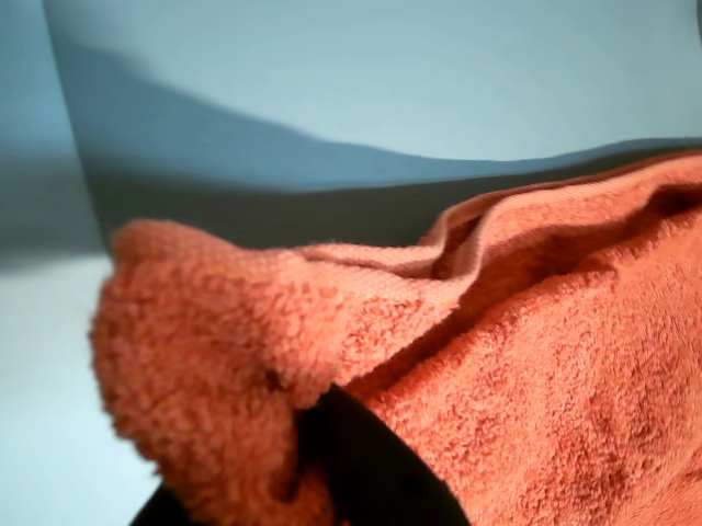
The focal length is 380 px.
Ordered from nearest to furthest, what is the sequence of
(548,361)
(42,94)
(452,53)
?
1. (42,94)
2. (452,53)
3. (548,361)

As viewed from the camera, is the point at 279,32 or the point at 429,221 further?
the point at 429,221

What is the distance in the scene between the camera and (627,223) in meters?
0.16

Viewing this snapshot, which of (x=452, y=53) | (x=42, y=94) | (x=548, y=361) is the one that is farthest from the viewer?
(x=548, y=361)

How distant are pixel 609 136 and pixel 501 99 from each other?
5.6 cm

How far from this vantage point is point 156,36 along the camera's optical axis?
0.339 ft

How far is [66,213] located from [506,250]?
151 mm

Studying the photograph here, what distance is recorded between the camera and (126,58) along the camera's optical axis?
103 mm

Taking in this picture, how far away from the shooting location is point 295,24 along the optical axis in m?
0.11

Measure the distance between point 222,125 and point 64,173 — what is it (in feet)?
0.15

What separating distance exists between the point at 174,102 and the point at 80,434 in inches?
4.32

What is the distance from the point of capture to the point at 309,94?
0.12 meters

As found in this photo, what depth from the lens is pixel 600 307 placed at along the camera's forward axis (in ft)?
0.51

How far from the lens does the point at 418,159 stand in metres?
0.13

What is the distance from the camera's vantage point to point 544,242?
6.05 inches

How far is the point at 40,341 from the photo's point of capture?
11.5cm

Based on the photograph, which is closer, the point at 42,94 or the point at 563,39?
the point at 42,94

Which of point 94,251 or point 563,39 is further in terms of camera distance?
point 563,39

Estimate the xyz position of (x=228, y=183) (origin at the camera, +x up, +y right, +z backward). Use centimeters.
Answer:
(3.3, -2.9, -11.8)

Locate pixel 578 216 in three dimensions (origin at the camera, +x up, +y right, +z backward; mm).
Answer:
(29, 104, -154)

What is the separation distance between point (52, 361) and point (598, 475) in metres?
0.22

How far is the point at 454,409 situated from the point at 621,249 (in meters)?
0.10

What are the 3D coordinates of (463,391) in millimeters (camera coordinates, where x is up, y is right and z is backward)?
(-39, 53, -142)
